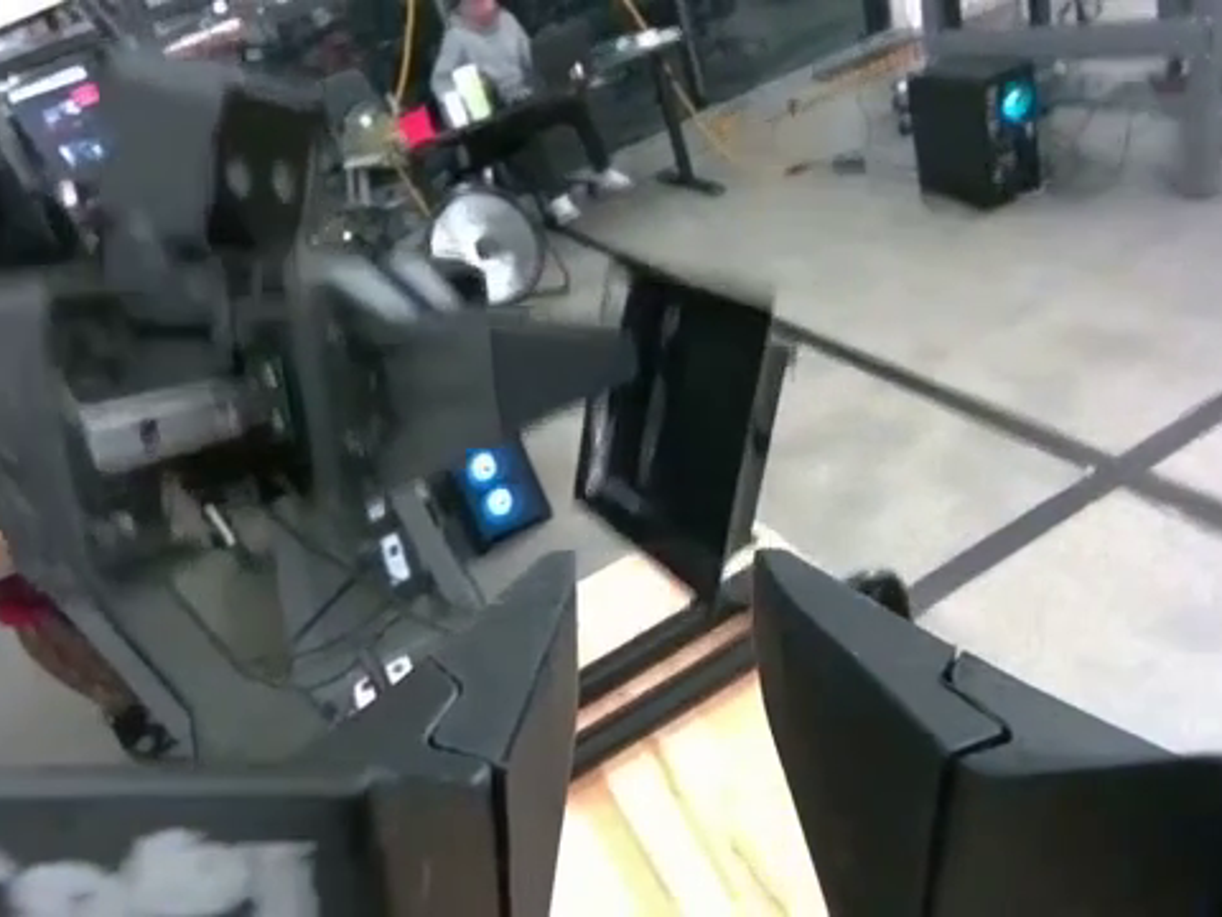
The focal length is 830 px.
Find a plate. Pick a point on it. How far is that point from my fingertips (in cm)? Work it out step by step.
Where the fingertips would meet: pixel (684, 593), depth ≈ 10.9 cm
Plate: pixel (683, 447), depth ≈ 19.2 cm
Ahead = object depth - fingertip depth = 19.2 - 10.9 = 8.3 cm
Right of the fingertips ≈ 0.8 cm
Down from the fingertips ≈ -2.0 cm
Total distance = √(ahead² + right² + down²) = √(8.3² + 0.8² + (-2.0)²) = 8.6 cm
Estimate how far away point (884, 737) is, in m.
0.071
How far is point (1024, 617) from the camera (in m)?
1.624
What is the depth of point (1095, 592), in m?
1.622
